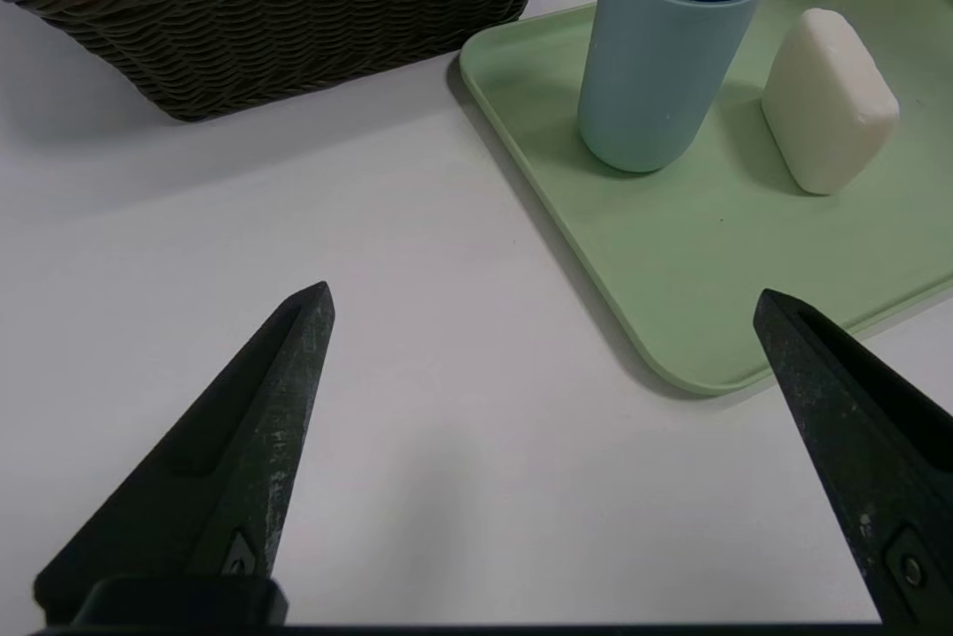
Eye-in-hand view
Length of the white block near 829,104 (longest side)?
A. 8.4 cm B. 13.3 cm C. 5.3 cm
A.
